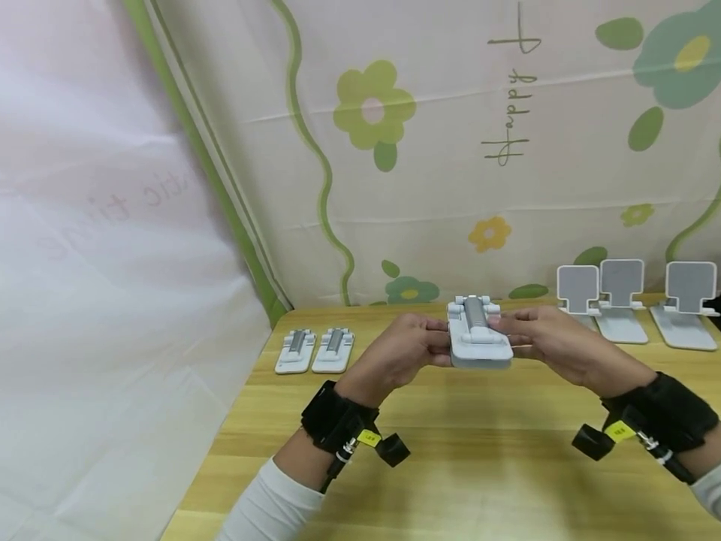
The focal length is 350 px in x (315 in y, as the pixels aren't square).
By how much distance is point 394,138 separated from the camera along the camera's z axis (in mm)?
545

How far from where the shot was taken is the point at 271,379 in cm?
66.6

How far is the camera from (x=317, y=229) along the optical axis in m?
0.698

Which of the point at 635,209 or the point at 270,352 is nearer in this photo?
the point at 635,209

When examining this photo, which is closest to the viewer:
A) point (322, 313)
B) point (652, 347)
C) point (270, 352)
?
point (652, 347)

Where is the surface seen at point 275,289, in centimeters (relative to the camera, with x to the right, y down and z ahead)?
(-19.9, 5.0, 82.3)

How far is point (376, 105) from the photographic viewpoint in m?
0.519

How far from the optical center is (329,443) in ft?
1.157

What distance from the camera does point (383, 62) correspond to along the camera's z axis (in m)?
0.483

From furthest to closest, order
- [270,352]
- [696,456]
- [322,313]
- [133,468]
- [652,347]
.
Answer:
[322,313]
[270,352]
[652,347]
[133,468]
[696,456]

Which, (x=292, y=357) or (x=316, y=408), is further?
(x=292, y=357)

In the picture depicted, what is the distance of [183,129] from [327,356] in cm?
49.0

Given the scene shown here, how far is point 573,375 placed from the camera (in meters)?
0.343

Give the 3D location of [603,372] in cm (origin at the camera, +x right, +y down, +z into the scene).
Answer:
(22.4, 10.4, 31.3)

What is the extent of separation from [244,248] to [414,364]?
460 millimetres

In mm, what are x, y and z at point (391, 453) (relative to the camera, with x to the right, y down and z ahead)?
(31, 203, 346)

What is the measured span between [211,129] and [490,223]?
522 millimetres

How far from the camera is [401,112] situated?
0.521 metres

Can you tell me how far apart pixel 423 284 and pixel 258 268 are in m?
0.358

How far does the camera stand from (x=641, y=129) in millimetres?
486

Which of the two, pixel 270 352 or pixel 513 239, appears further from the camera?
pixel 270 352

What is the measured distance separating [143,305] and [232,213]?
267 mm

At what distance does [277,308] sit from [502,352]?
56.6 centimetres
